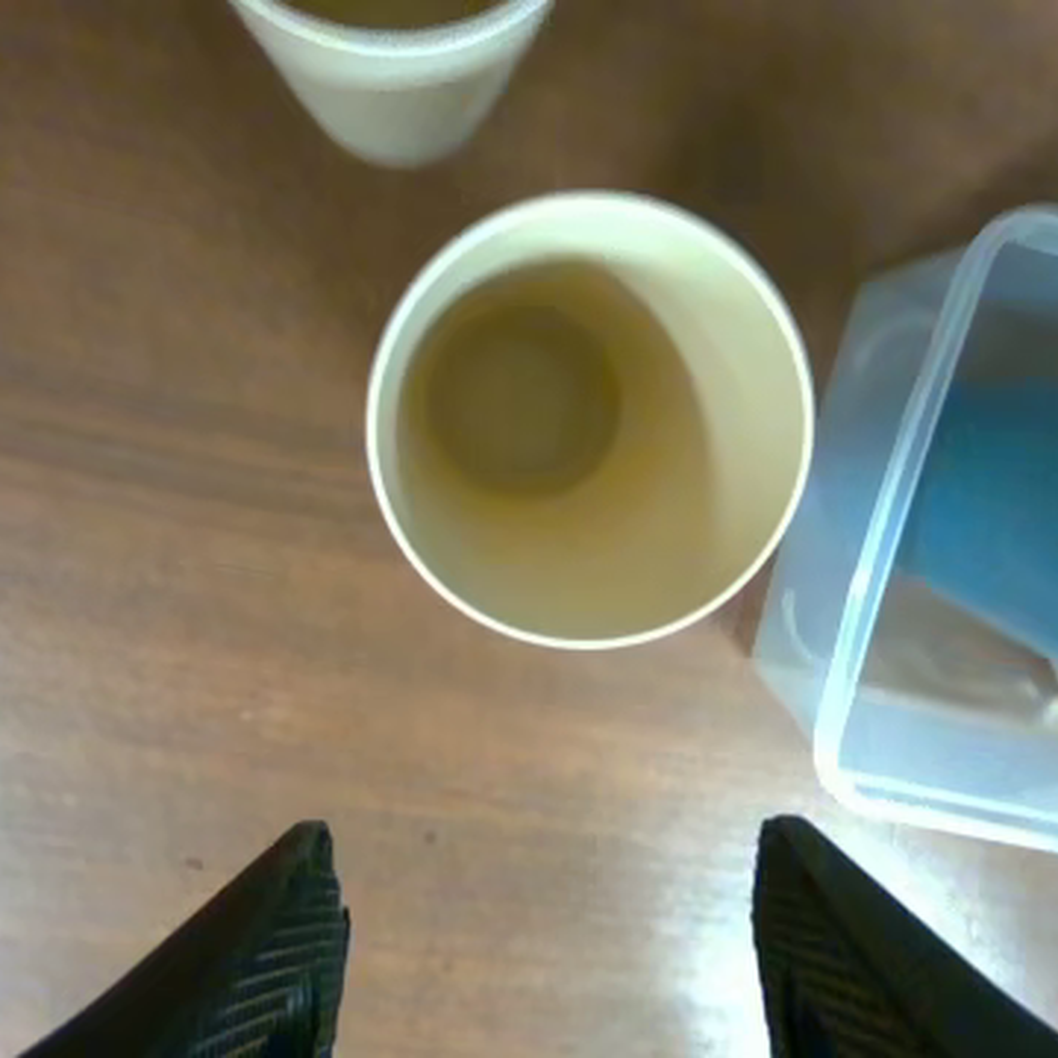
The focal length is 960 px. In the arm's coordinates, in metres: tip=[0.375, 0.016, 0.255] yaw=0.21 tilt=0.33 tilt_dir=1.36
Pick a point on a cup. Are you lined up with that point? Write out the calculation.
Cup: pixel (592, 415)
Where the gripper would land: (486, 615)
Offset right in the image ≈ 0.050 m
Offset up in the image ≈ 0.035 m
Image right, in the arm's axes = (cos(yaw), sin(yaw)) = (cos(0.21), sin(0.21)) = (0.978, 0.208)
Image up, in the arm's axes = (-sin(yaw), cos(yaw)) = (-0.208, 0.978)
Move = offset right × image right + offset up × image up = 0.050 × (0.978, 0.208) + 0.035 × (-0.208, 0.978) = (0.042, 0.045) m
New position = tip + move = (0.375, 0.016) + (0.042, 0.045) = (0.417, 0.061) m
Length of the move = √(0.042² + 0.045²) = 0.062 m
Lined up (within 0.02 m)? 0.062 ≥ 0.02, so no
